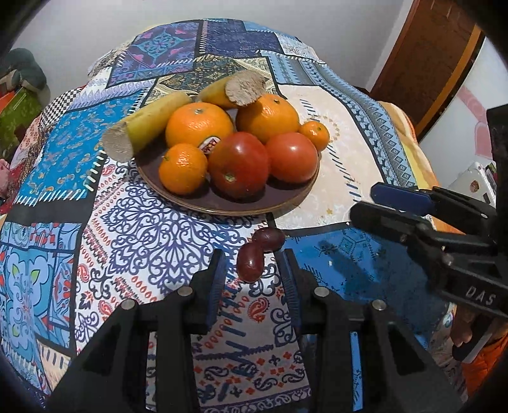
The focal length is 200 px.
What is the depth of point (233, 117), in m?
0.219
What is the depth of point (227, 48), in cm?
34.5
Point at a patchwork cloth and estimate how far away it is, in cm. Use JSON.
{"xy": [97, 240], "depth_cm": 11.8}
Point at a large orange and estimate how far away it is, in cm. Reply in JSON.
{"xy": [193, 122], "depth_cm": 14.3}
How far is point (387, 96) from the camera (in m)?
1.467
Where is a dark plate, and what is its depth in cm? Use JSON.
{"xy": [277, 195], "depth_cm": 16.7}
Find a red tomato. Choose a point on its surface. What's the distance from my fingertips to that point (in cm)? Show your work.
Where the fingertips would meet: at (254, 256), depth: about 13.1 cm
Red tomato: at (238, 166), depth: about 13.2 cm
Ahead = object depth - fingertip depth = 13.2 - 13.1 = 0.1 cm
Right of the fingertips: about -1.1 cm
Down from the fingertips: about -6.1 cm
Straight-line distance = sqrt(ahead^2 + right^2 + down^2) = sqrt(0.1^2 + (-1.1)^2 + (-6.1)^2) = 6.2 cm
